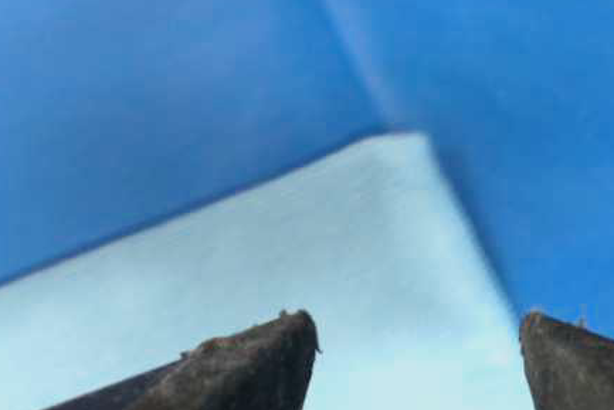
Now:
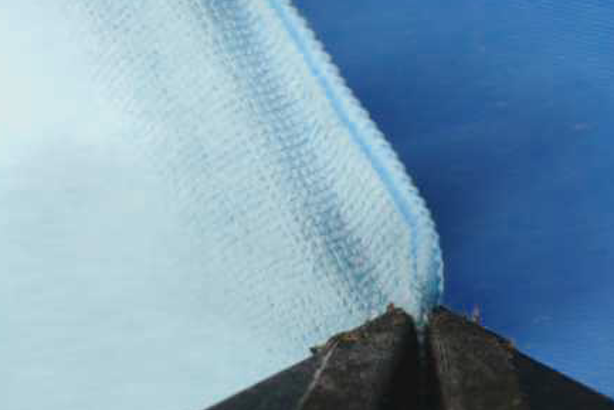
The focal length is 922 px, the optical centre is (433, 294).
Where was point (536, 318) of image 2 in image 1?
out of view
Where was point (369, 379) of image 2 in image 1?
on the gripper
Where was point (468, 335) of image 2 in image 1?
on the gripper
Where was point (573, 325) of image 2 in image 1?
out of view
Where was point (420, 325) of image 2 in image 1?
on the gripper
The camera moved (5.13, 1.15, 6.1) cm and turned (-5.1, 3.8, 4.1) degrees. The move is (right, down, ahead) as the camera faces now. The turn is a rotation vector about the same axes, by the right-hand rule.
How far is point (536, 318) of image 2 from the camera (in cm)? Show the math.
Match in image 1: out of view, so can't triangulate
Depth by eye: about 23.6 cm
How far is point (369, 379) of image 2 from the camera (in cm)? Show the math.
Match in image 1: it moves with the camera, so can't triangulate
Depth by eye: about 11.2 cm
